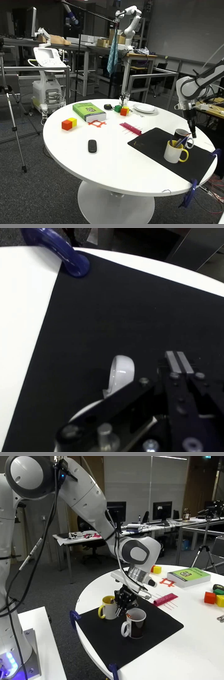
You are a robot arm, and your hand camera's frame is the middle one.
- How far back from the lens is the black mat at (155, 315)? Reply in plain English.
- The black mat at (155, 315) has a depth from the camera of 28.4 centimetres.
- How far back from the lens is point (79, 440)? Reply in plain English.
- Point (79, 440) has a depth from the camera of 8.1 centimetres.
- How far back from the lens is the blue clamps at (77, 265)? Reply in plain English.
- The blue clamps at (77, 265) has a depth from the camera of 27.1 centimetres.
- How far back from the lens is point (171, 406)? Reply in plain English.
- Point (171, 406) has a depth from the camera of 9.0 centimetres.
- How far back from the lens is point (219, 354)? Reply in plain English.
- Point (219, 354) has a depth from the camera of 28.4 centimetres.
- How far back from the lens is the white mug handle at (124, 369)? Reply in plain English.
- The white mug handle at (124, 369) has a depth from the camera of 18.9 centimetres.
